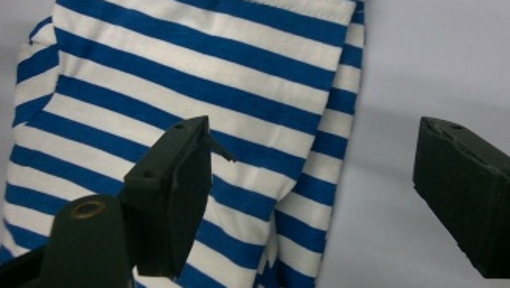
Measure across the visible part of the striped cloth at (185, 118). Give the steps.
True size ≈ 15.1 cm
Edge pixels: (15, 87), (346, 148)
Size in the image = √((346 − 15)² + (148 − 87)²) = 337 px
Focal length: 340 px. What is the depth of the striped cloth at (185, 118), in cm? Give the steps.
Distance from the camera = focal length × true size ÷ size in the image = 340 × 15.1 ÷ 337 = 15.2 cm
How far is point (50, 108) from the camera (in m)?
0.151
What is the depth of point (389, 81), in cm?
14.1
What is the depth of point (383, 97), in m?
0.141
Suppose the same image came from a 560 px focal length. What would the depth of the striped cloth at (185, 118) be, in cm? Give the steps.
Distance from the camera = focal length × true size ÷ size in the image = 560 × 15.1 ÷ 337 = 25.1 cm
